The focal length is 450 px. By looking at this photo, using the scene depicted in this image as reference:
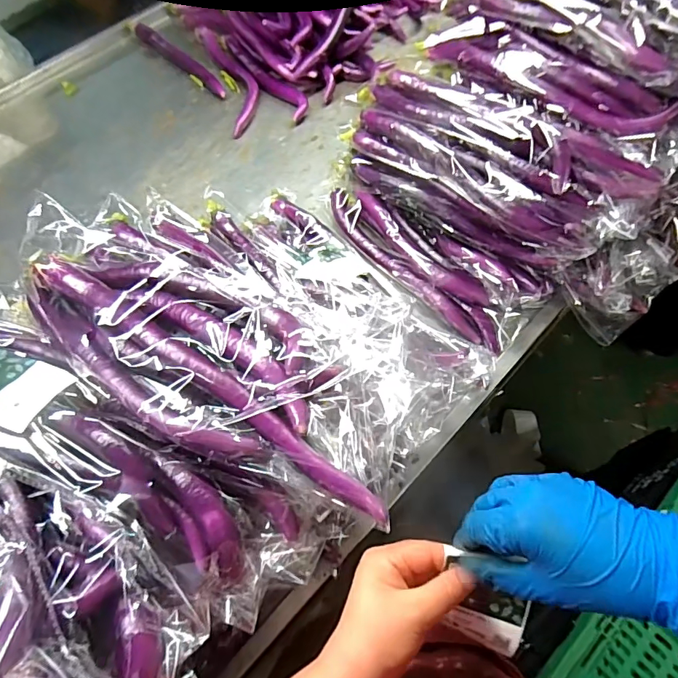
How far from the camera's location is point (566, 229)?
497 mm

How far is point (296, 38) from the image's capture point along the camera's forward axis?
2.766 ft

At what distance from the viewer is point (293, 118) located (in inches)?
31.77

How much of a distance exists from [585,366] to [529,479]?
1.27m

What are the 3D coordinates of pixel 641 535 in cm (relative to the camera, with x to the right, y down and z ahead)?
(15.9, 10.3, 23.5)

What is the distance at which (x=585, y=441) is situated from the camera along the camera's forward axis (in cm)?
131.1

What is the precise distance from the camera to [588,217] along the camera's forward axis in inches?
19.96

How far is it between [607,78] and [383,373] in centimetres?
45.9

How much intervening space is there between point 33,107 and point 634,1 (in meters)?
1.02

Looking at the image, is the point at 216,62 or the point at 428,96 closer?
the point at 428,96

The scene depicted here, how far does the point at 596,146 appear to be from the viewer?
1.822 ft

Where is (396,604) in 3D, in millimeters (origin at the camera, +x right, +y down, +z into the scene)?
(37, 170, 288)

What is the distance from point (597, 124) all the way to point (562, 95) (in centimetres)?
5.7

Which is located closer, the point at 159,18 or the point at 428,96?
the point at 428,96

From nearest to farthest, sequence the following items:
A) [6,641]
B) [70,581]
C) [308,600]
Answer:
[6,641], [70,581], [308,600]

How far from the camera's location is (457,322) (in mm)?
591

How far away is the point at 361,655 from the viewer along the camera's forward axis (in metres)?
0.28

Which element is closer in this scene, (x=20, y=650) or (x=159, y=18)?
(x=20, y=650)

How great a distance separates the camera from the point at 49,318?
368 millimetres

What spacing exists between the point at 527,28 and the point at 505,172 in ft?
0.70

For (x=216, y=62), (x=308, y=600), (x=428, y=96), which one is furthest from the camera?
(x=216, y=62)

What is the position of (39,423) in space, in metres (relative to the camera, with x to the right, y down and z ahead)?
(-0.219, 0.062, 0.329)

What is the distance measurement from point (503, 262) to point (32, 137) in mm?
929
